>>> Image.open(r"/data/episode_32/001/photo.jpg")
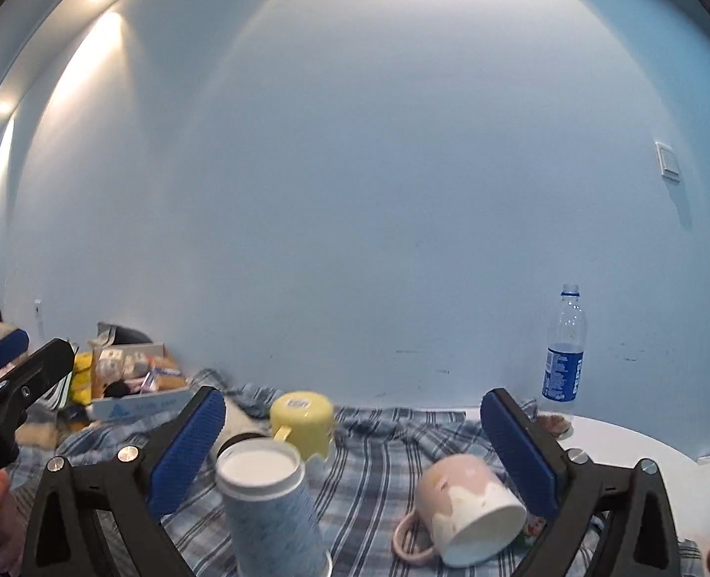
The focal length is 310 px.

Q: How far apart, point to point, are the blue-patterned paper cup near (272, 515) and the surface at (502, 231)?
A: Around 0.532 meters, point to point.
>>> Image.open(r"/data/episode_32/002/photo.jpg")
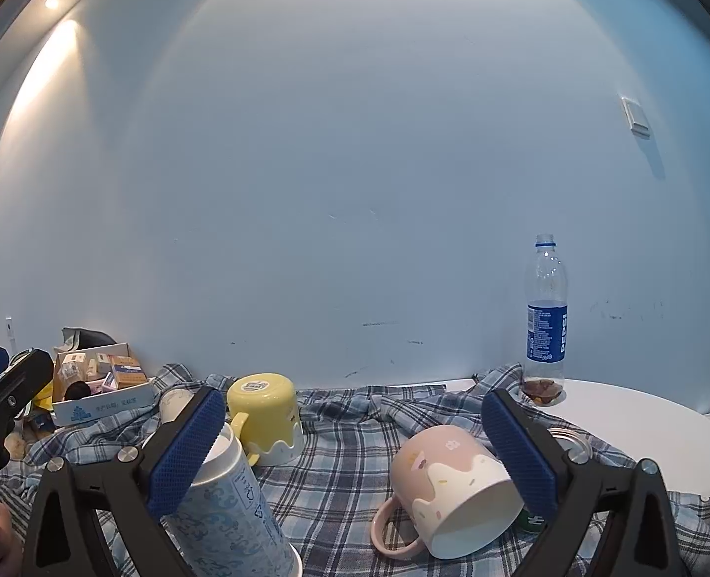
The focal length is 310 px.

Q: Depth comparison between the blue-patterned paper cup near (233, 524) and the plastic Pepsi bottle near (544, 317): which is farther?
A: The plastic Pepsi bottle is the farther one.
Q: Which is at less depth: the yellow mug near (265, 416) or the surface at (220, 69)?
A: That would be the yellow mug near (265, 416).
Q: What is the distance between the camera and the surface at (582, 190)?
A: Looks like 0.458 meters.
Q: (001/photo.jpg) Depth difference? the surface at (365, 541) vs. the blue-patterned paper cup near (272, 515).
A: Looks like 0.074 meters.
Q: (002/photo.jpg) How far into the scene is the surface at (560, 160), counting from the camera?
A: Looks like 0.454 meters.
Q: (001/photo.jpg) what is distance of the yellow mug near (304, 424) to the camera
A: 0.343 meters, roughly.
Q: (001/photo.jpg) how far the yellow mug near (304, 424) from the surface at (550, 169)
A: It's about 0.606 meters.
